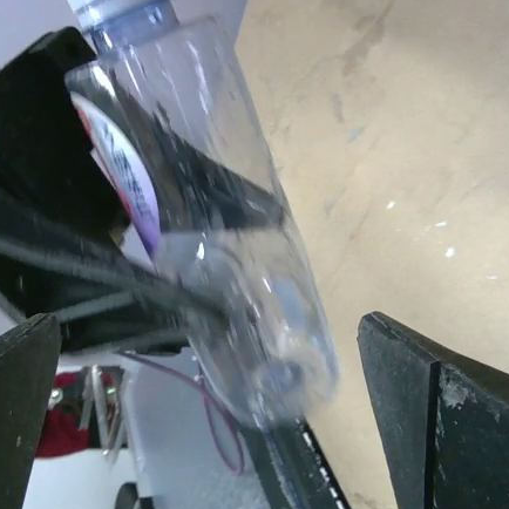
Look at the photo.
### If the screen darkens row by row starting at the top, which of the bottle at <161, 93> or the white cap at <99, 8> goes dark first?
the white cap

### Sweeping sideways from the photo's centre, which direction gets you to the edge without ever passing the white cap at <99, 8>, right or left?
right

